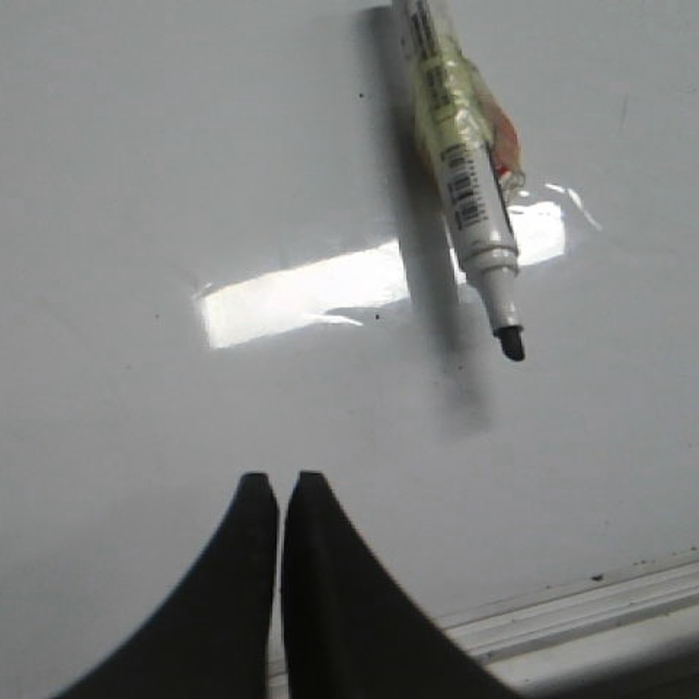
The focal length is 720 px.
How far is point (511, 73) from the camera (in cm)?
22.1
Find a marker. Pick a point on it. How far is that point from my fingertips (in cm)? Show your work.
Where the fingertips would meet: pixel (279, 524), depth: about 11.6 cm
Marker: pixel (453, 130), depth: about 19.9 cm
Ahead = object depth - fingertip depth = 19.9 - 11.6 = 8.3 cm
Right of the fingertips: about 4.8 cm
Down from the fingertips: about -8.6 cm
Distance = sqrt(ahead^2 + right^2 + down^2) = sqrt(8.3^2 + 4.8^2 + (-8.6)^2) = 12.9 cm
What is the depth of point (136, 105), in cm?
20.3
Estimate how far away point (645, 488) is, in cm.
18.2
